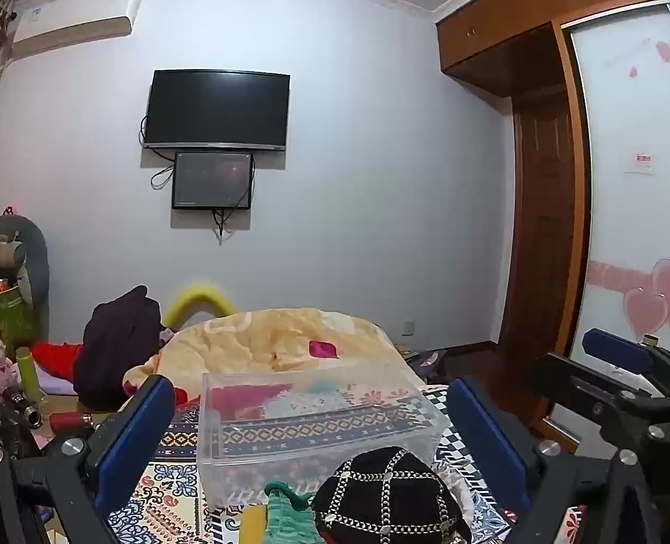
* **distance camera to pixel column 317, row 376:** 0.43m
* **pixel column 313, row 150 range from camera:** 1.71m
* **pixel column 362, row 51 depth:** 1.71m
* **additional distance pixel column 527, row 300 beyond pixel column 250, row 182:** 0.57m
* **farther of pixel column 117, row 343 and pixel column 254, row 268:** pixel column 254, row 268
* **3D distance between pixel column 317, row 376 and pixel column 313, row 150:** 1.52m
